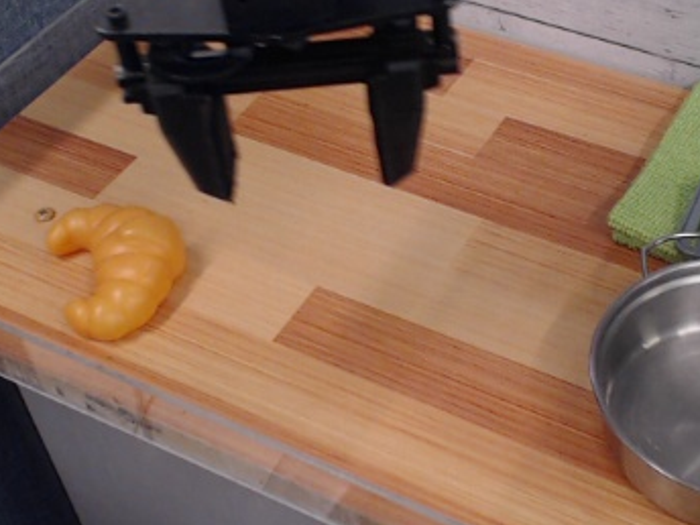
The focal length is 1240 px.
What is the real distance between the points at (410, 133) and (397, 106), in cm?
1.2
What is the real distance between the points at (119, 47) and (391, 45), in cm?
7.9
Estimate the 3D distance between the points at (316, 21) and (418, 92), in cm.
3.8
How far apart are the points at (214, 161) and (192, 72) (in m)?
0.030
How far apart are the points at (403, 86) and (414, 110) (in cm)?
1.0
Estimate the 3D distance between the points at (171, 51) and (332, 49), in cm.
4.7
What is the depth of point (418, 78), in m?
0.363
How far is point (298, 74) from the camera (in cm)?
36.8
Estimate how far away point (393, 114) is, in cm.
37.1
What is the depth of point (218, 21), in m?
0.350
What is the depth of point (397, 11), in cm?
35.1
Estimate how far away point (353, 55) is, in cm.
36.6
